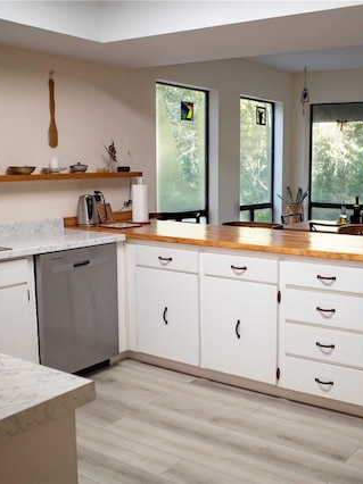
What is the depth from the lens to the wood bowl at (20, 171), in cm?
369.5
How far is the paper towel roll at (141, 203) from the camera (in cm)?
437.1
